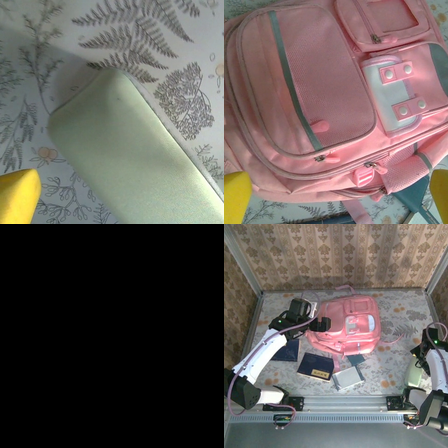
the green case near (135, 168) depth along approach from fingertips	0.032 m
